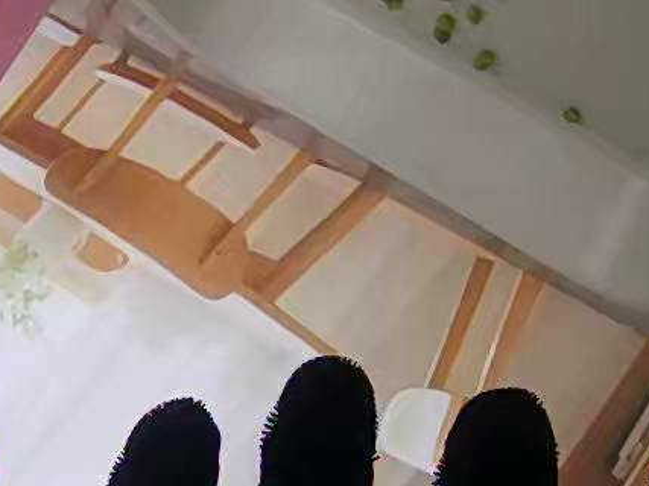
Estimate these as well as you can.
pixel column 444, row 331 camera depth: 50.5 centimetres
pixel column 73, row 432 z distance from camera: 48.8 centimetres
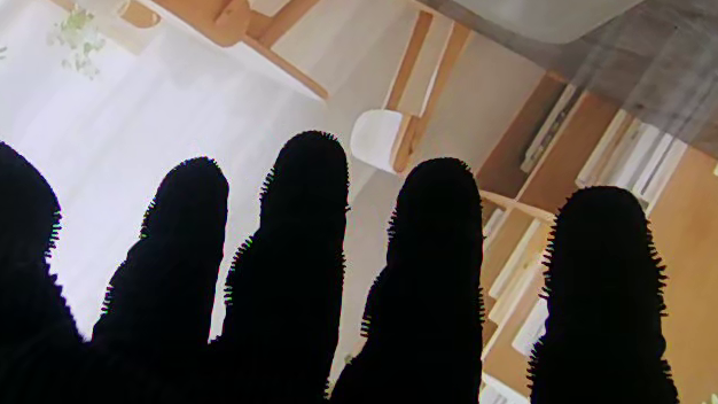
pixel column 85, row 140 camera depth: 49.7 centimetres
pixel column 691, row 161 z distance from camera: 49.4 centimetres
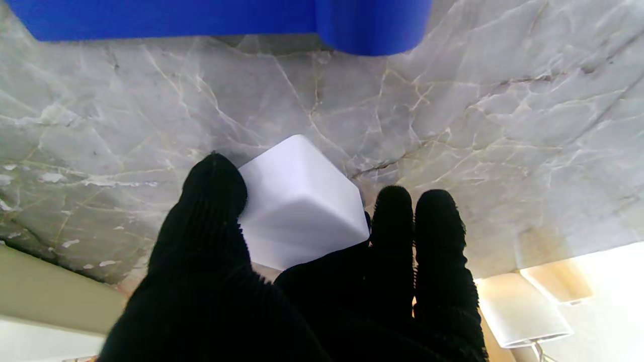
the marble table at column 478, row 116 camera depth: 11.9 centimetres
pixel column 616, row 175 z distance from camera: 17.5 centimetres
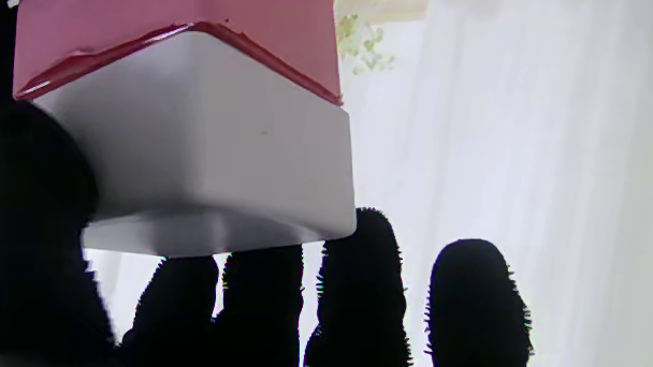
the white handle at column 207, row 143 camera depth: 9.8 centimetres
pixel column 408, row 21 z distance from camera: 50.0 centimetres
